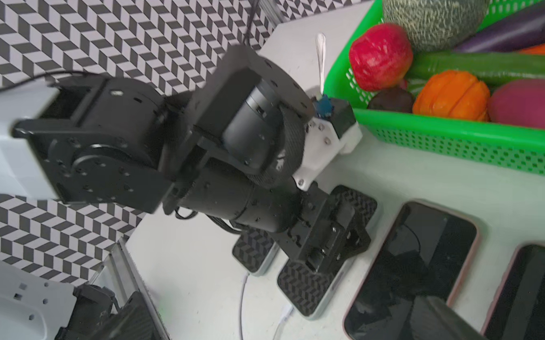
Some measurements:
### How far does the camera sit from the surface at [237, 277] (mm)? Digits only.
385

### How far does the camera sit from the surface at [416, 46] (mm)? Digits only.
332

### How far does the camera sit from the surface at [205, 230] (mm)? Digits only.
468

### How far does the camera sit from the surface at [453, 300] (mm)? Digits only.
247

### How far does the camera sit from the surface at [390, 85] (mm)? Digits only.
323

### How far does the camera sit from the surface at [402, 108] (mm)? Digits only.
311

